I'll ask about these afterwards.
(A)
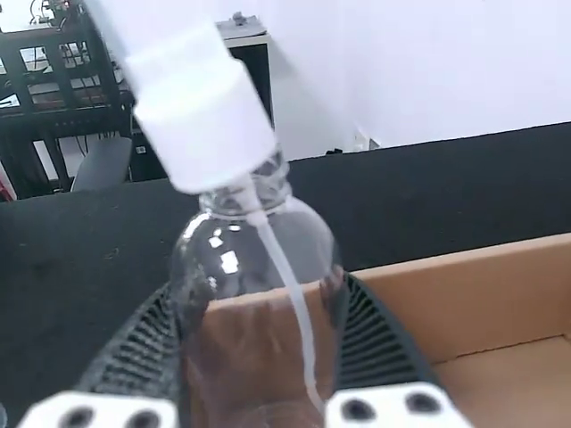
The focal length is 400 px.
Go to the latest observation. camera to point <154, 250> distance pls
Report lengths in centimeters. 23.5
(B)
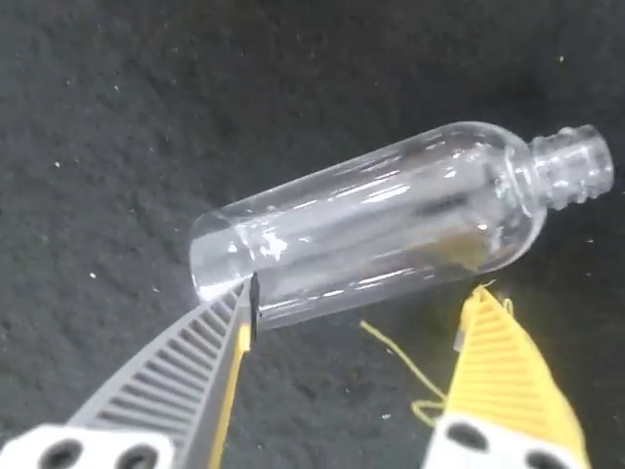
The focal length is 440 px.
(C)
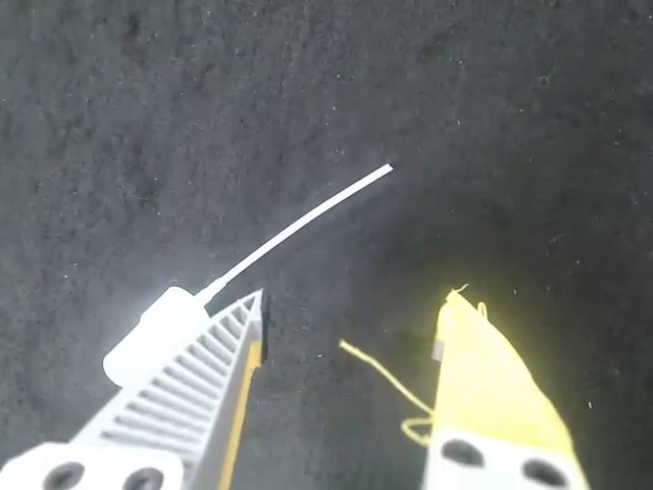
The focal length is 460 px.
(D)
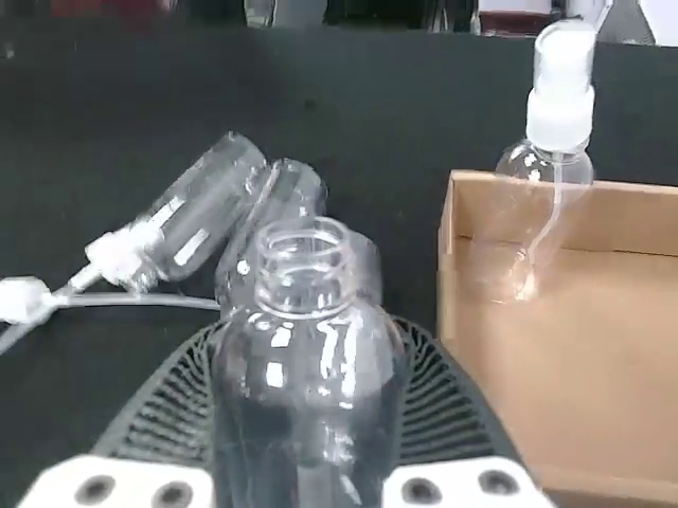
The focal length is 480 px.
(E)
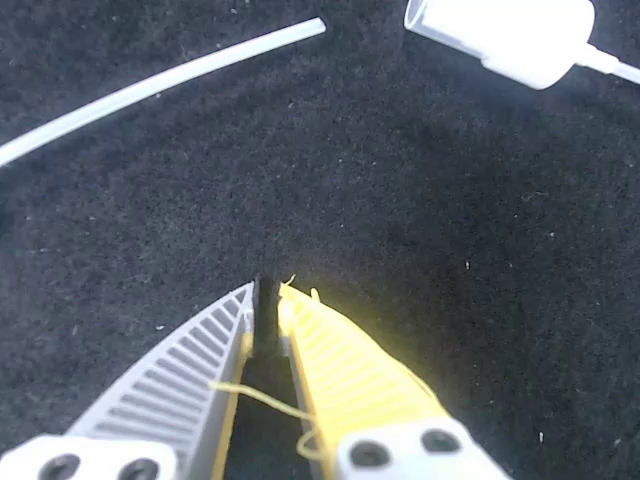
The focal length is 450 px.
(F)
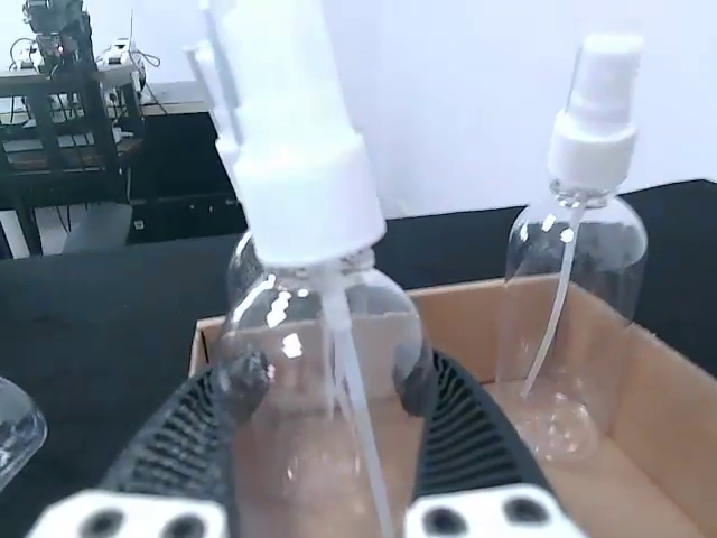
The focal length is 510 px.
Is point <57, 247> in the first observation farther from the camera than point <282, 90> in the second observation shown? Yes.
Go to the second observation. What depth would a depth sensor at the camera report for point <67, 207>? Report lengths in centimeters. 17.5
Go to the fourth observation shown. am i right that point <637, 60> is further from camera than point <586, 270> Yes.
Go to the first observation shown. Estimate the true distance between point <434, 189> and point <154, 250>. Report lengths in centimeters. 17.9
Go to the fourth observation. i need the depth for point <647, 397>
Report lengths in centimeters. 22.9
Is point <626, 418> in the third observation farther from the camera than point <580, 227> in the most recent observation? Yes.
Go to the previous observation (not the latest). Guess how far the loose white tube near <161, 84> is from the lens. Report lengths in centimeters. 11.8
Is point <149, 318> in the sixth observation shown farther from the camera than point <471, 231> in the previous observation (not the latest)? Yes.
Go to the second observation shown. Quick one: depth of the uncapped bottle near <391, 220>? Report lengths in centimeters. 12.2
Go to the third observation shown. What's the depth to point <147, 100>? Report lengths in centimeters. 19.6
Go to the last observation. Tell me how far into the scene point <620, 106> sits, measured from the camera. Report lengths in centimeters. 13.7
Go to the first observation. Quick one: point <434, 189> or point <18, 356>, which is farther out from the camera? point <434, 189>
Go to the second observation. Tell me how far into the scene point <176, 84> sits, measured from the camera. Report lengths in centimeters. 15.5
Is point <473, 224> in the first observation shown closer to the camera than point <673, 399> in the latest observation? No.
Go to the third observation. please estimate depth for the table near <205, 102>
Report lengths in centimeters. 19.5
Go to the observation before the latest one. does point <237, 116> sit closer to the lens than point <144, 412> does No.
